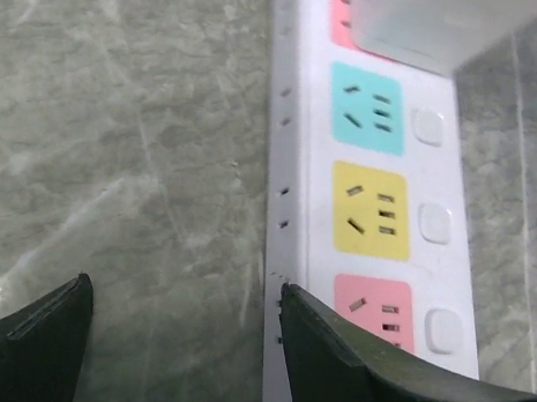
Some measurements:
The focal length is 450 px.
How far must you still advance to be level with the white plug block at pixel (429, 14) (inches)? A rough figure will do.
Looks like 3 inches.

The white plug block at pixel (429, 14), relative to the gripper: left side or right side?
Looks like right.

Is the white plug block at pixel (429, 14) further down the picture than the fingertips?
No.

